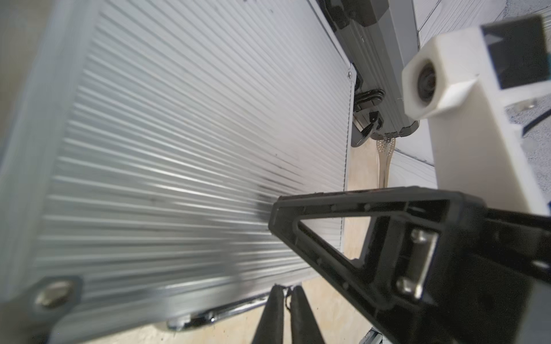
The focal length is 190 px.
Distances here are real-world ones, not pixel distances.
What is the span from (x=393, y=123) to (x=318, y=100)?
0.979 feet

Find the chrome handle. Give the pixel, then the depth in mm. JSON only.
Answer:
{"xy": [208, 316], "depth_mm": 88}

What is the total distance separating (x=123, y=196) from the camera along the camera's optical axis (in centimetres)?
6.5

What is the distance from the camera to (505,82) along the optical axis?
7.7 centimetres

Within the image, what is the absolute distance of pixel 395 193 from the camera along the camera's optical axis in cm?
7.9

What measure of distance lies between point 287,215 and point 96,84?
85 millimetres

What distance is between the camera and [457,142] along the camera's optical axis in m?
0.095

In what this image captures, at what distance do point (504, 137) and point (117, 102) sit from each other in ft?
0.467

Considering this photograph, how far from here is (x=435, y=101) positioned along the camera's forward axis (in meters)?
0.088

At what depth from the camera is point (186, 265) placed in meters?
0.080

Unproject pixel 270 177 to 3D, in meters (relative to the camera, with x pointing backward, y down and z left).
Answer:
(-0.118, 0.001, 0.005)

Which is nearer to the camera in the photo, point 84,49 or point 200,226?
point 84,49

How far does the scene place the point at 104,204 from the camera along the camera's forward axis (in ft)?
0.203

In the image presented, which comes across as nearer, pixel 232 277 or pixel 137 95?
pixel 137 95

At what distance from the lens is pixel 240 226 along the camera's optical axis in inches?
3.96

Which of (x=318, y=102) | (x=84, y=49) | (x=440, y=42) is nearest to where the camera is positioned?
(x=84, y=49)

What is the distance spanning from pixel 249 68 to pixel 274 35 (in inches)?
1.35

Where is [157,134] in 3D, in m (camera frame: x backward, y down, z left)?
(-0.073, -0.015, 0.046)
